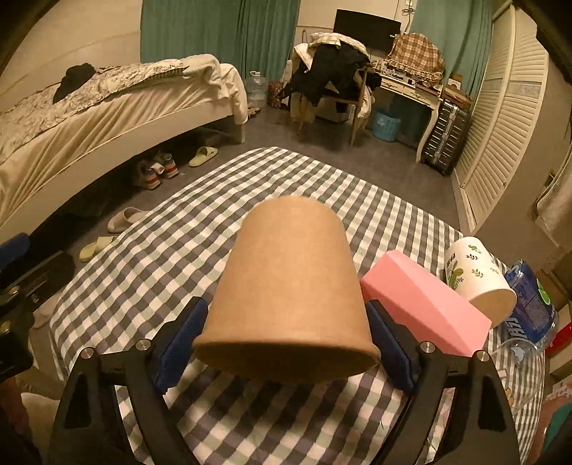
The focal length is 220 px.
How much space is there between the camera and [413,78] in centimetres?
140.9

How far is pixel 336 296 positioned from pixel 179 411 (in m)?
0.120

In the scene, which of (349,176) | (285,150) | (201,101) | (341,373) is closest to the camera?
(341,373)

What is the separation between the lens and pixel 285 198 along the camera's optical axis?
0.129 meters

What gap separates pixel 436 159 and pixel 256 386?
2.290 metres

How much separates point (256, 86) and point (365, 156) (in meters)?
1.501

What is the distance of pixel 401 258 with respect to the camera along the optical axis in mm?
137

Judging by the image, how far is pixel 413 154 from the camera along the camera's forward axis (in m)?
1.906

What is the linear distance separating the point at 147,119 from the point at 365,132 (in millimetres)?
2064

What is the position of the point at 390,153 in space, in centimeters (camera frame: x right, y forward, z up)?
(97.6, 178.4, 80.9)

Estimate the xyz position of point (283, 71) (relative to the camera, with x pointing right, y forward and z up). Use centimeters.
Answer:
(-3.8, 235.5, 230.0)

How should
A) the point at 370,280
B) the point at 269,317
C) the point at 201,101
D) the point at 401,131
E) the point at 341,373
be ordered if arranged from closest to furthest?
the point at 269,317, the point at 341,373, the point at 370,280, the point at 201,101, the point at 401,131

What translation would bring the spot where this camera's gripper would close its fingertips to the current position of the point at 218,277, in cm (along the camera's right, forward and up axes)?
(-5.4, 3.7, 0.7)

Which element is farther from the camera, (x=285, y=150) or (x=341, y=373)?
(x=285, y=150)

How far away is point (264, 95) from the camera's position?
2168 mm

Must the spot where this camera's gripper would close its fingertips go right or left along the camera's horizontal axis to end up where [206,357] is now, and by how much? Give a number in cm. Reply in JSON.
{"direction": "left", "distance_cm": 3.8}

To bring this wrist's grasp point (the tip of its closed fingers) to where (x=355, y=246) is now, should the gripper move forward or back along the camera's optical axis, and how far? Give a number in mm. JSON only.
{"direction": "forward", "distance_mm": 80}

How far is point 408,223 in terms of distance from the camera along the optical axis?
24.6 cm

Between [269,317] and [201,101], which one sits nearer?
[269,317]

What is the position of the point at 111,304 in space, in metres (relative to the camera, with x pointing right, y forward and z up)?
(-0.142, 0.133, -0.052)

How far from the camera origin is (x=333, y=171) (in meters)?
0.304

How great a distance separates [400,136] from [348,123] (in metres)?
0.617

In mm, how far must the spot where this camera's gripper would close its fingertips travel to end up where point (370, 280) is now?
55

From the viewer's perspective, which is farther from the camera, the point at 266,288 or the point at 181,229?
the point at 181,229

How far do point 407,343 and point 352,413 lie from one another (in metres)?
0.082

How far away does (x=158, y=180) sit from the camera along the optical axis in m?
1.046

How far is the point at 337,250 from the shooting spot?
104mm
